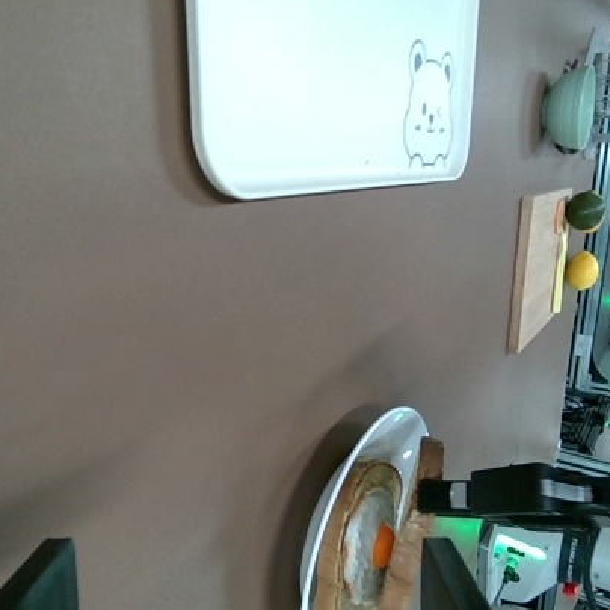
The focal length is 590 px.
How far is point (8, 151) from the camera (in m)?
0.202
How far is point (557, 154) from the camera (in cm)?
100.5
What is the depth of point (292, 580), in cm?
42.4
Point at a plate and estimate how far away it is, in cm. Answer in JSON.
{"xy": [391, 440], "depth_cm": 48.5}
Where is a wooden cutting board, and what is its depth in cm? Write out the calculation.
Location: (535, 269)
Edge pixels: (523, 349), (547, 194)
Span in the image = sqrt((547 - 523)^2 + (349 - 194)^2) = 157 px
Real span ≈ 24.5 cm
Depth = focal length * real span / span in the image = 590 * 24.5 / 157 = 92.1 cm
